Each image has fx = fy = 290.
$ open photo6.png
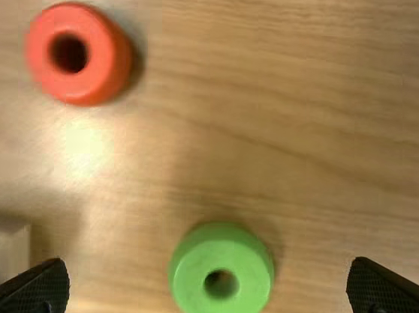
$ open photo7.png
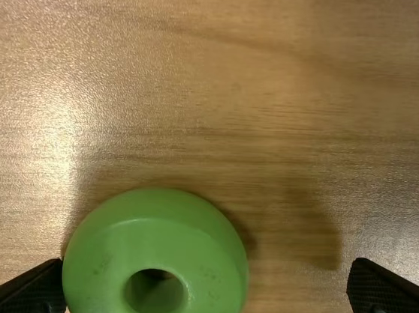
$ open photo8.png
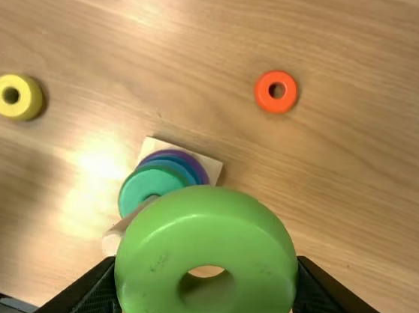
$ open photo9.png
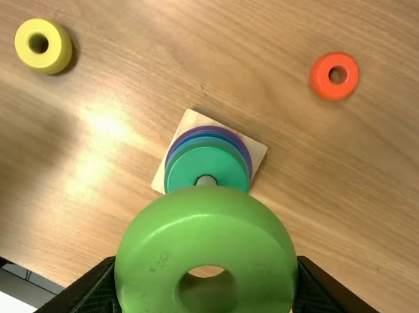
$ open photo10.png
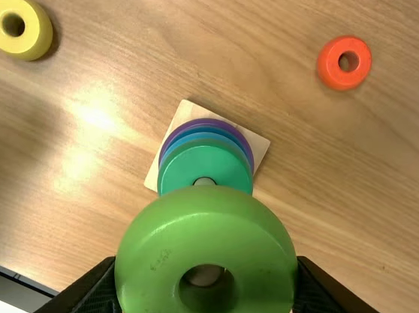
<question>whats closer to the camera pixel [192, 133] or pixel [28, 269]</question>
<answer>pixel [192, 133]</answer>
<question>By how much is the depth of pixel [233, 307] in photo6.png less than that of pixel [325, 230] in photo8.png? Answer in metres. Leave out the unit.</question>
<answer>0.177</answer>
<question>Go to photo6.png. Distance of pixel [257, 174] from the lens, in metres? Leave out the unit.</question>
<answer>0.150</answer>
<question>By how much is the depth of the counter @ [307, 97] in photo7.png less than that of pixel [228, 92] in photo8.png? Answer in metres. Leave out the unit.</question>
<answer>0.227</answer>
